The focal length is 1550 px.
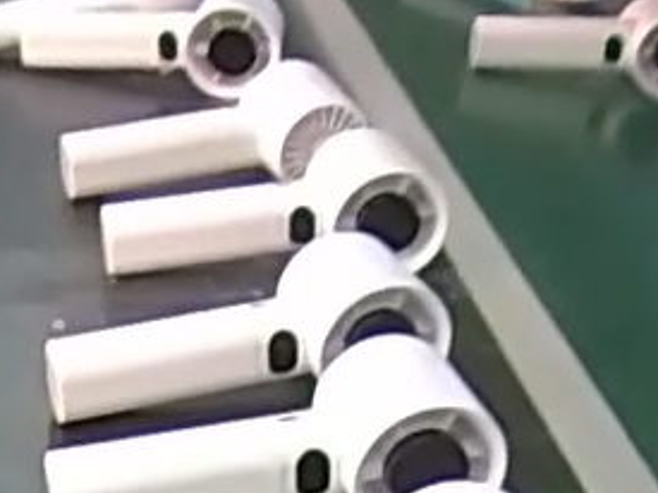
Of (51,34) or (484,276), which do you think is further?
(51,34)

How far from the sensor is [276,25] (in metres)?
0.961

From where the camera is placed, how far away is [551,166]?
1102mm

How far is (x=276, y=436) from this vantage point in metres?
0.540

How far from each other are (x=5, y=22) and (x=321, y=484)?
0.535 meters

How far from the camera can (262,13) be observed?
3.232ft

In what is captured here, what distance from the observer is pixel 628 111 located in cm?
109.0

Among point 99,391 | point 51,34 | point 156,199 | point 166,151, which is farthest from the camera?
point 51,34

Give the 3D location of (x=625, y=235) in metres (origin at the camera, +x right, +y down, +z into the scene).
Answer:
(0.214, -0.007, 1.132)

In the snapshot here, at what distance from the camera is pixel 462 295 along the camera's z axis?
2.381 feet

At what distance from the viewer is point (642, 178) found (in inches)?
43.58

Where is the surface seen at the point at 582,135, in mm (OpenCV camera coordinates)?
(176, -77, 1094)

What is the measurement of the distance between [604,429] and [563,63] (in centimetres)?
47.2

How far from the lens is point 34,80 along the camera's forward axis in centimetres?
100.0

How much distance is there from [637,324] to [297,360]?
0.600m

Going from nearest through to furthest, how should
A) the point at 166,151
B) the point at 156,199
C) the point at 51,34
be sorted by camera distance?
1. the point at 156,199
2. the point at 166,151
3. the point at 51,34

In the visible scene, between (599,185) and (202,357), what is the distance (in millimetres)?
559

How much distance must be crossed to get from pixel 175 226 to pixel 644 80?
1.526ft

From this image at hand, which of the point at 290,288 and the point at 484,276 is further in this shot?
the point at 484,276

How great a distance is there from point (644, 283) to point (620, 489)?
1.738ft

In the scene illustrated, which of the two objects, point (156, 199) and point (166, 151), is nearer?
point (156, 199)

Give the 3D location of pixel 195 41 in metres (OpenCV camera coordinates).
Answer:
(-0.083, -0.126, 0.959)

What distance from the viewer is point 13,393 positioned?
60.6 cm
